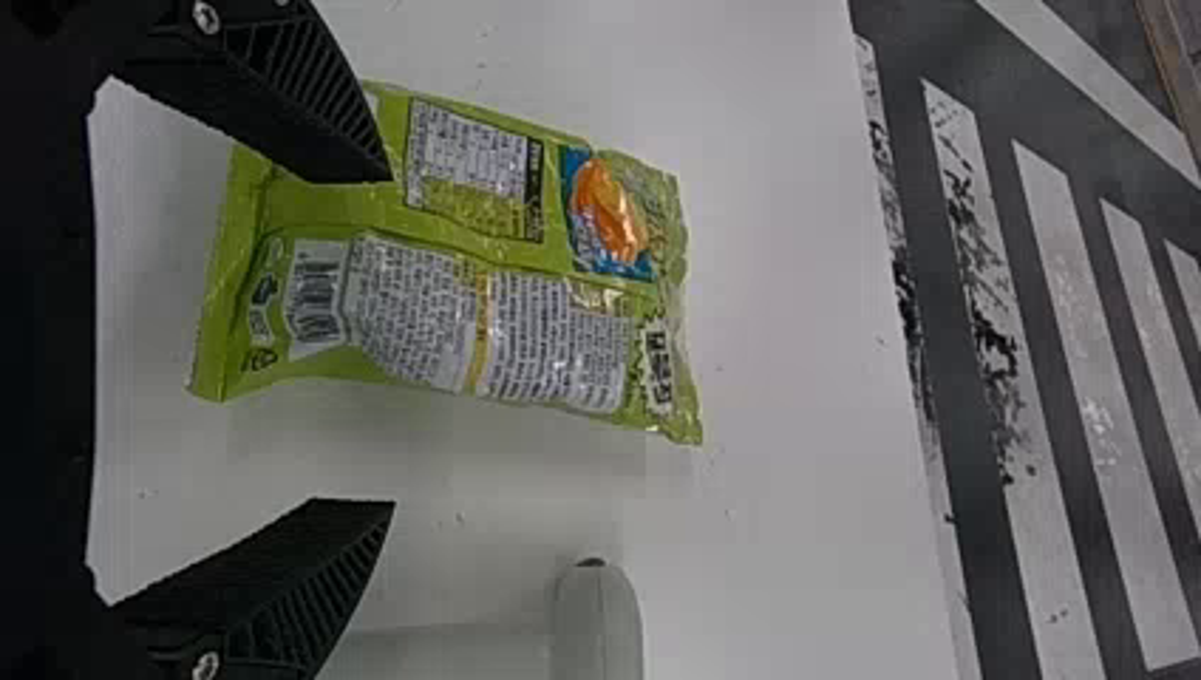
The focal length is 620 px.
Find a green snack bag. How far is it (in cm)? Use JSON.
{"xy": [477, 276], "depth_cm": 26.1}
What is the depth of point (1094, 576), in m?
2.161
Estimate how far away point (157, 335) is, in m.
0.238
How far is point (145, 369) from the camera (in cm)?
23.3
